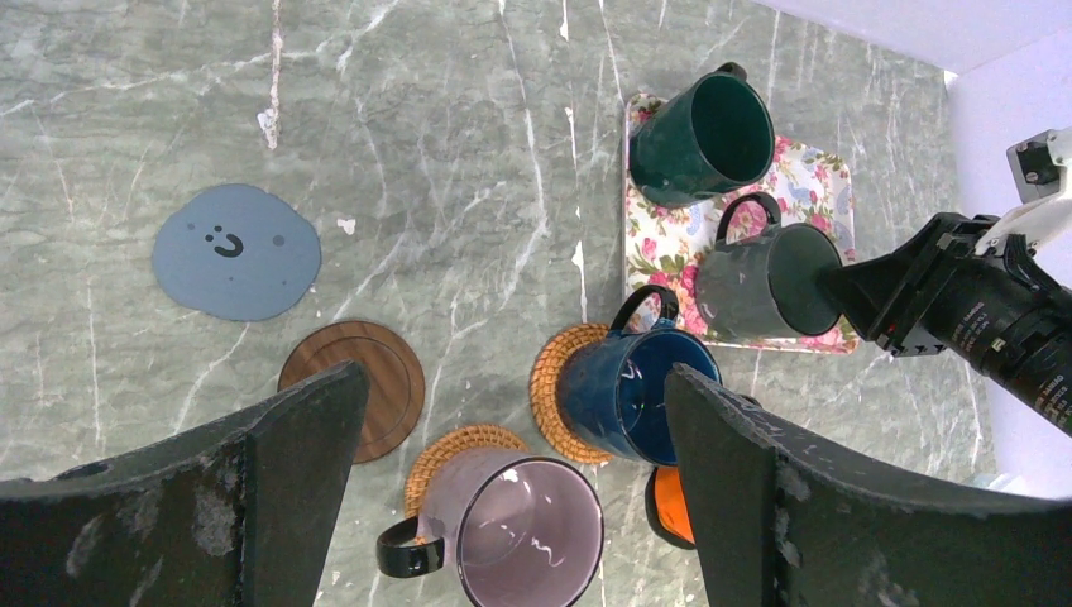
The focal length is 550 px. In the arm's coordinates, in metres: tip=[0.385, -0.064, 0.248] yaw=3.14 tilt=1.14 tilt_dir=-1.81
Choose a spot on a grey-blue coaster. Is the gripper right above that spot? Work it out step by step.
Grey-blue coaster: at (235, 252)
Where the gripper would land: (363, 393)
Offset right in the picture ≈ -0.082 m
Offset up in the picture ≈ 0.083 m
Picture right, in the arm's axes = (cos(yaw), sin(yaw)) = (cos(3.14), sin(3.14)) = (-1.000, 0.002)
Picture up, in the arm's axes = (-sin(yaw), cos(yaw)) = (-0.002, -1.000)
Move = offset right · picture right + offset up · picture up = -0.082 · (-1.000, 0.002) + 0.083 · (-0.002, -1.000) = (0.082, -0.083) m
Goal = tip + move = (0.385, -0.064) + (0.082, -0.083) = (0.467, -0.147) m
Distance to move = √(0.082² + (-0.083)²) = 0.117 m
Lined up (within 0.02 m)? 0.117 ≥ 0.02, so no
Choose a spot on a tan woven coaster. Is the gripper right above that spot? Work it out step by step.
Tan woven coaster: at (578, 335)
Where the gripper would land: (363, 393)
Offset right in the picture ≈ 0.158 m
Offset up in the picture ≈ 0.048 m
Picture right, in the arm's axes = (cos(yaw), sin(yaw)) = (cos(3.14), sin(3.14)) = (-1.000, 0.002)
Picture up, in the arm's axes = (-sin(yaw), cos(yaw)) = (-0.002, -1.000)
Move = offset right · picture right + offset up · picture up = 0.158 · (-1.000, 0.002) + 0.048 · (-0.002, -1.000) = (-0.158, -0.048) m
Goal = tip + move = (0.385, -0.064) + (-0.158, -0.048) = (0.227, -0.112) m
Distance to move = √((-0.158)² + (-0.048)²) = 0.165 m
Lined up (within 0.02 m)? 0.165 ≥ 0.02, so no
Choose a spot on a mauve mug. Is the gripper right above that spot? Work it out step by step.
Mauve mug: at (507, 524)
Where the gripper would land: (363, 393)
Offset right in the picture ≈ 0.099 m
Offset up in the picture ≈ -0.087 m
Picture right, in the arm's axes = (cos(yaw), sin(yaw)) = (cos(3.14), sin(3.14)) = (-1.000, 0.002)
Picture up, in the arm's axes = (-sin(yaw), cos(yaw)) = (-0.002, -1.000)
Move = offset right · picture right + offset up · picture up = 0.099 · (-1.000, 0.002) + (-0.087) · (-0.002, -1.000) = (-0.099, 0.087) m
Goal = tip + move = (0.385, -0.064) + (-0.099, 0.087) = (0.286, 0.023) m
Distance to move = √((-0.099)² + 0.087²) = 0.132 m
Lined up (within 0.02 m)? 0.132 ≥ 0.02, so no
